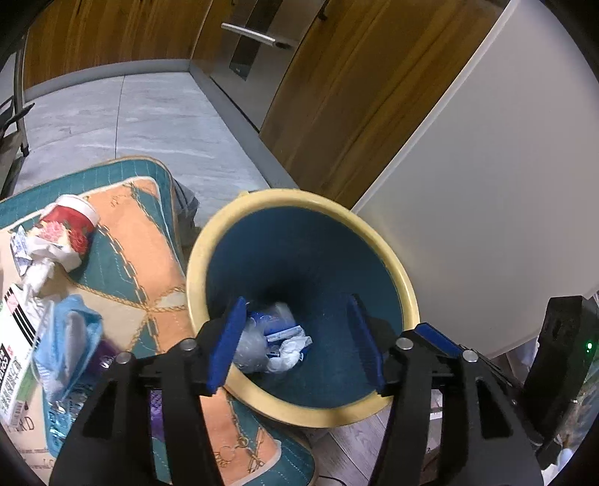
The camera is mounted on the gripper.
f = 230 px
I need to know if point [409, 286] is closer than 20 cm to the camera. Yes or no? no
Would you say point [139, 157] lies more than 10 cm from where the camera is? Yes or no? yes
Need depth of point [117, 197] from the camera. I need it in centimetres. 19.8
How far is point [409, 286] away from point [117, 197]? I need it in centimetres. 36.8
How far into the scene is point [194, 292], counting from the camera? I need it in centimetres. 15.8
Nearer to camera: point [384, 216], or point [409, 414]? point [409, 414]
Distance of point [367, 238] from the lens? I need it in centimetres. 30.0
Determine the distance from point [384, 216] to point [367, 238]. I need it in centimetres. 4.0
